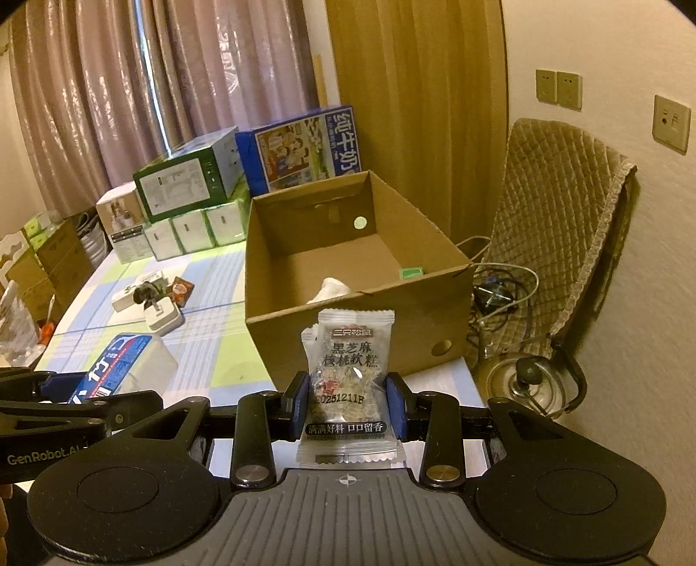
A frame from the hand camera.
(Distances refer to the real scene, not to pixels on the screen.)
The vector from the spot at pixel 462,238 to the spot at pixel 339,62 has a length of 68.2cm.
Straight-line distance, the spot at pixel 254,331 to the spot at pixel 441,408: 21.7cm.
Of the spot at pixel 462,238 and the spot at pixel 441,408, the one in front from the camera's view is the spot at pixel 441,408.
